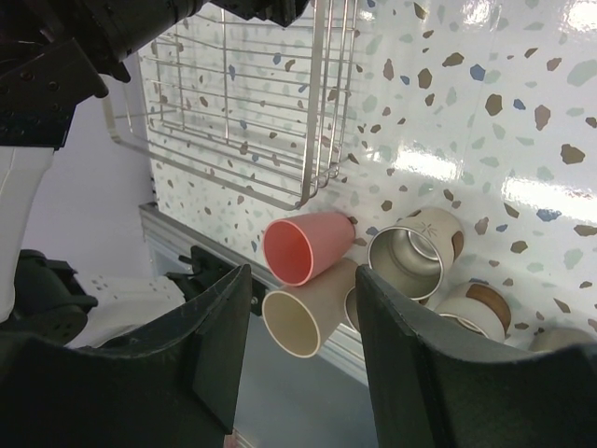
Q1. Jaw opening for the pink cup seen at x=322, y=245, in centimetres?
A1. 7 cm

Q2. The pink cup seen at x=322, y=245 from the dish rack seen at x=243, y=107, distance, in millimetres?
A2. 253 mm

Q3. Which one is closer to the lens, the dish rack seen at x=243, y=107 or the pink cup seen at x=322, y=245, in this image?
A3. the pink cup

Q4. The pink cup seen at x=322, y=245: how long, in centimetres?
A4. 12 cm

